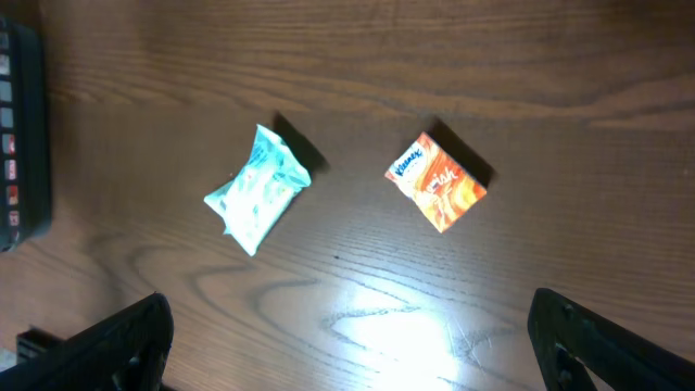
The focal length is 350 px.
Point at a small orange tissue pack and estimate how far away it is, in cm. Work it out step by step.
Location: (432, 179)
Edges: (405, 153), (464, 212)
Size in the image = √((464 − 405)² + (212 − 153)²) = 83 px
True size ≈ 6.9 cm
Distance from the camera = focal length × true size ÷ size in the image = 350 × 6.9 ÷ 83 = 29.1 cm
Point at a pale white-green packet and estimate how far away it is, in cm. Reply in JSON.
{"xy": [250, 201], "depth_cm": 36.8}
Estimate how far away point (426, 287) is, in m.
0.336
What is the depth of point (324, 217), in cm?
37.1
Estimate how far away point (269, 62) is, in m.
0.383
